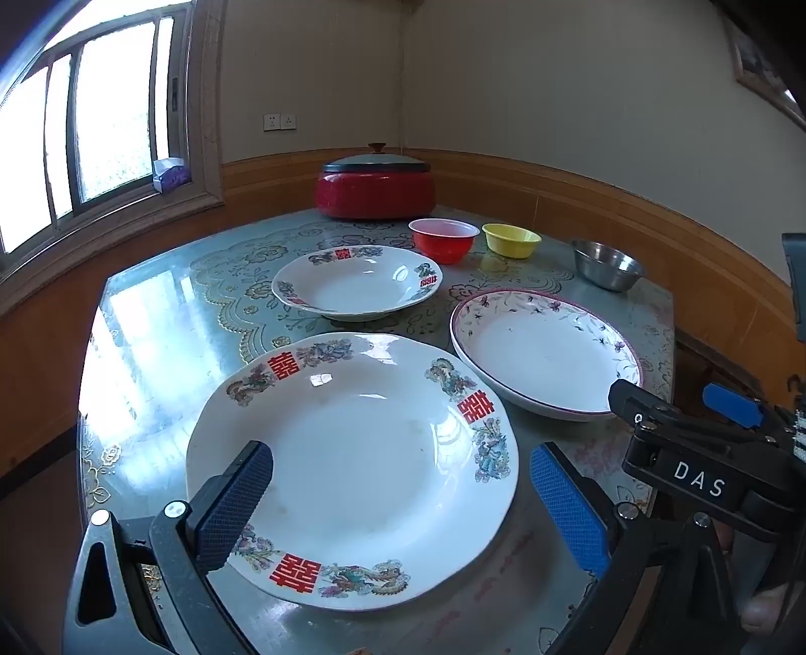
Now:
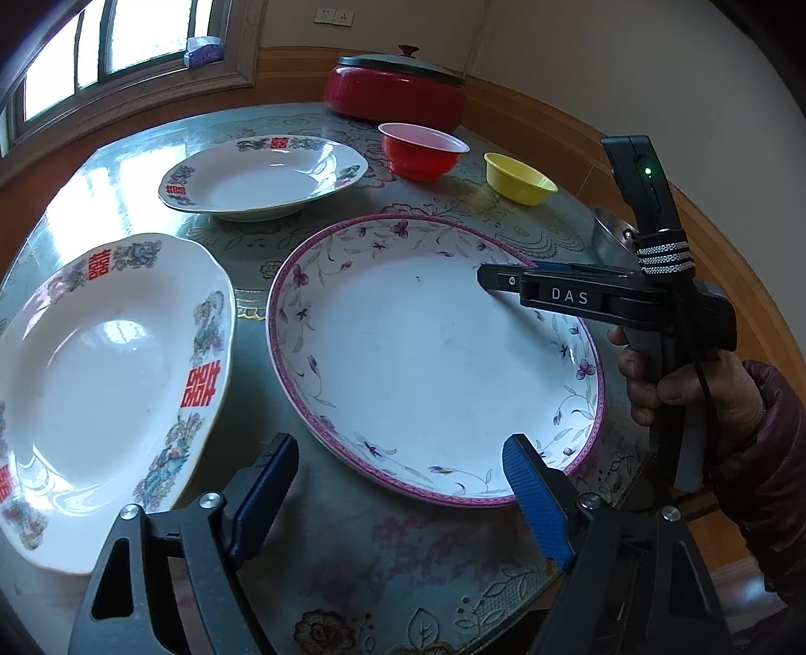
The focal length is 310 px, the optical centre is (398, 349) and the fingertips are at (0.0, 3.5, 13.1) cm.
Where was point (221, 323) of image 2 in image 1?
[460, 373]
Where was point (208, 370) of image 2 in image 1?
[474, 397]
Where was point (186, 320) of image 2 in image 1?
[420, 382]
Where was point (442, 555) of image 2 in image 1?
[608, 457]
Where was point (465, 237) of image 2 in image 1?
[519, 296]
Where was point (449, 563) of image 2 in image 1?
[614, 460]
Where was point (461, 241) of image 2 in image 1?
[518, 299]
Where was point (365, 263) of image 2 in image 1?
[478, 329]
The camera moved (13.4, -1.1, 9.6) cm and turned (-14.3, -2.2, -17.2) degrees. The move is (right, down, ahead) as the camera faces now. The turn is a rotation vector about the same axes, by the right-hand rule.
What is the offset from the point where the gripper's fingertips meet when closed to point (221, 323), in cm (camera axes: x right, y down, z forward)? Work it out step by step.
Same point in image 1: (460, 373)
Lens distortion: too large to triangulate
Depth by eye ≈ 12.3 cm
Right of the camera ≈ -7.9 cm
Down from the camera ≈ -1.2 cm
From the fingertips = (right, down, depth) - fingertips = (-7.9, -1.2, 12.3) - (0.0, 3.5, 13.1) = (-7.9, -4.7, -0.8) cm
Is that point where the fingertips would close? no
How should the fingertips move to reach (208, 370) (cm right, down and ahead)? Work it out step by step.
Same point in image 1: (474, 397)
Lens distortion: too large to triangulate
Depth by eye ≈ 11.3 cm
Right of the camera ≈ -8.0 cm
Down from the camera ≈ 0.9 cm
From the fingertips = (right, down, depth) - fingertips = (-8.0, 0.9, 11.3) - (0.0, 3.5, 13.1) = (-8.0, -2.6, -1.8) cm
Is that point where the fingertips would close? no
